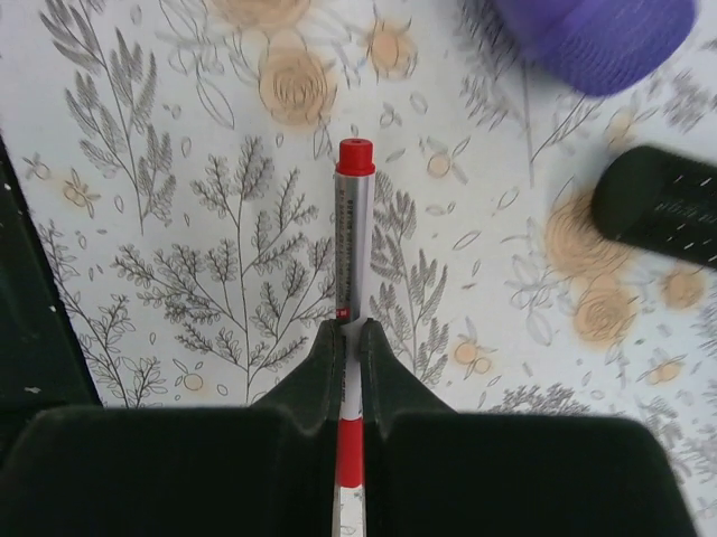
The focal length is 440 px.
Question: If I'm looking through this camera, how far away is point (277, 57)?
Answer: about 164 mm

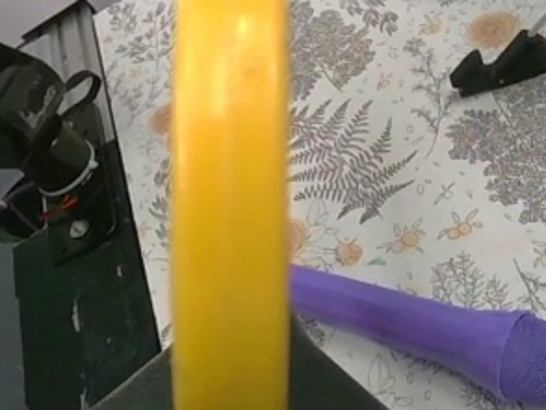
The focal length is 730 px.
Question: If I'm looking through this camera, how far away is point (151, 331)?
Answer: about 552 mm

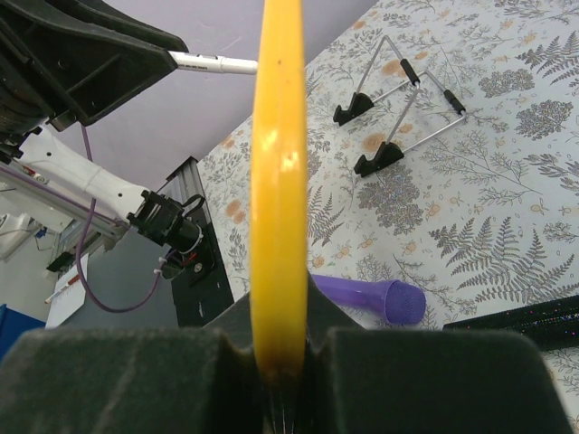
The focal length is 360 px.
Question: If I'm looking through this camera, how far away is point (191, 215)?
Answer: about 785 mm

